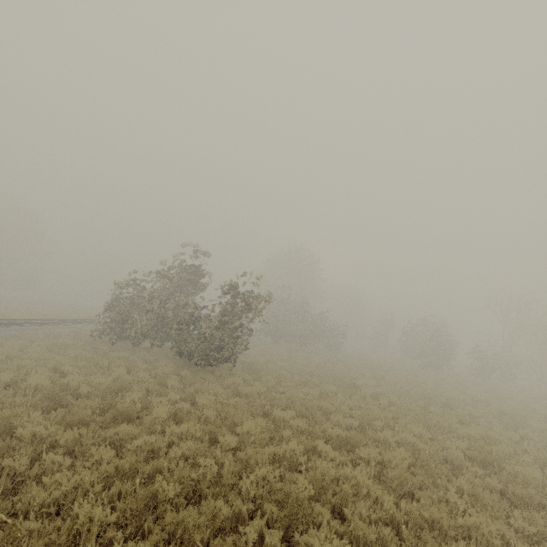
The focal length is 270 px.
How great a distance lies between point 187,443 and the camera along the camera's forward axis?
6418mm

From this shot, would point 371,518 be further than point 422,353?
No

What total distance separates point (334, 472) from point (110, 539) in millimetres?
4521

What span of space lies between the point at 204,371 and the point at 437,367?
1125 inches

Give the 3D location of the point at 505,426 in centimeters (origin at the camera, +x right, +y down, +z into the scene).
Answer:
(996, 655, 1174)

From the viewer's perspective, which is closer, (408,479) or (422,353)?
(408,479)

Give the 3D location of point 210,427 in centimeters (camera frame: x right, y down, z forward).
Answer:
(-166, 407, 721)

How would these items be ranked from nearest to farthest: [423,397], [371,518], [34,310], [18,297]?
[371,518], [423,397], [34,310], [18,297]

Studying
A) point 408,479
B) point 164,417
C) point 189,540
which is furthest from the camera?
point 164,417

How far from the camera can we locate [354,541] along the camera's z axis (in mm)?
4430

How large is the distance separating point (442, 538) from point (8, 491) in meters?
7.63

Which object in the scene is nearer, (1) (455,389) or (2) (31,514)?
(2) (31,514)

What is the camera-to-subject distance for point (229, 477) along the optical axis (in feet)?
17.3

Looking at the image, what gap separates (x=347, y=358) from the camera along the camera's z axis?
31.0 meters

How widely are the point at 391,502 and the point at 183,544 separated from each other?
158 inches

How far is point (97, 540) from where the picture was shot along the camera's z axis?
378 centimetres

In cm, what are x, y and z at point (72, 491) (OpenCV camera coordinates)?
(-314, 340, 427)

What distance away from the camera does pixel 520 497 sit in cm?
613

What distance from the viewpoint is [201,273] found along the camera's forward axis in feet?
59.0

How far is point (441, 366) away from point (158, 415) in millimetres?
32983

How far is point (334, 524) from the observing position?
186 inches
